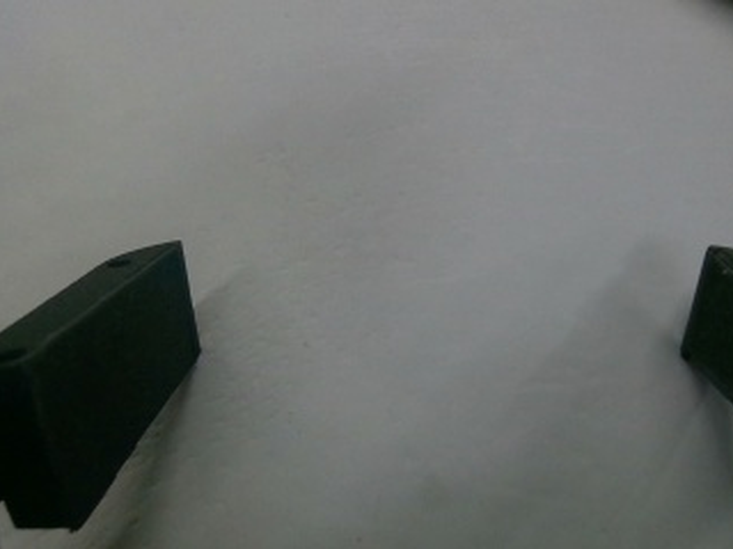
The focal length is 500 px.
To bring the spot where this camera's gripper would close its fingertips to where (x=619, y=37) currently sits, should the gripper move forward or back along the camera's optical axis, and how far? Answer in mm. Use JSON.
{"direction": "forward", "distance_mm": 20}

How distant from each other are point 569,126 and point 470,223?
3.8 centimetres

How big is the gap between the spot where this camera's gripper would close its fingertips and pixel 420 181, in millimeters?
25

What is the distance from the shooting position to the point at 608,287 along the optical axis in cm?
10.2

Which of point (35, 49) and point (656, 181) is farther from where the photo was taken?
point (35, 49)

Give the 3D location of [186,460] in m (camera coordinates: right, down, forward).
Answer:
(-0.032, 0.034, 0.093)

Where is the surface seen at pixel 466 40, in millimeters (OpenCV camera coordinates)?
(27, -63, 132)

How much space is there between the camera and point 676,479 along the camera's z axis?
0.09m

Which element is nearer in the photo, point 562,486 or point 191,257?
point 562,486

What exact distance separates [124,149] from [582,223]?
10.8 centimetres

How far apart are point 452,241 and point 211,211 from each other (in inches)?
2.12

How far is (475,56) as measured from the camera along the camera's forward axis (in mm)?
130

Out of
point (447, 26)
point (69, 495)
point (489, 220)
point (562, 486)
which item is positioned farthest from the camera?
point (447, 26)

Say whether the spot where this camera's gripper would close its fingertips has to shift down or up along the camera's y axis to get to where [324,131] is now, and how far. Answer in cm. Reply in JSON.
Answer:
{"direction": "up", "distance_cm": 3.7}

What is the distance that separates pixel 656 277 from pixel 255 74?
108 millimetres

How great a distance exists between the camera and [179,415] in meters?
0.10

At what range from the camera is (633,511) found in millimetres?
84

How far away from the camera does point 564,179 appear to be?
0.11m

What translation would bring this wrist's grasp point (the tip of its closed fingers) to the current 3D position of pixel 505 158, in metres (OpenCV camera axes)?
(0.014, -0.030, 0.006)

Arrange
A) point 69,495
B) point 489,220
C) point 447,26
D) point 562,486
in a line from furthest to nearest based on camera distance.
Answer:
point 447,26 → point 489,220 → point 562,486 → point 69,495

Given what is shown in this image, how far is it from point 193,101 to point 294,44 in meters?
0.03

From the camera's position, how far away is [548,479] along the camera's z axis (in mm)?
88

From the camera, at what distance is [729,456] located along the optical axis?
8.7cm

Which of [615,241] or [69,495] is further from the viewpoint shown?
[615,241]

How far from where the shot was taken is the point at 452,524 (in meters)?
0.09

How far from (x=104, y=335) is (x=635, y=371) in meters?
0.09

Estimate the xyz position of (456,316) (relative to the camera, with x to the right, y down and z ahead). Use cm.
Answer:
(1.9, 0.9, 10.1)
